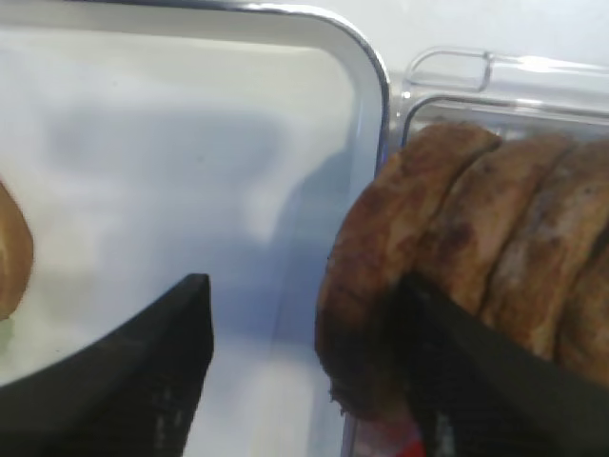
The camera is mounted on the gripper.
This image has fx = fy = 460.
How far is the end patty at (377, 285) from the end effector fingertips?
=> approx. 2.3 centimeters
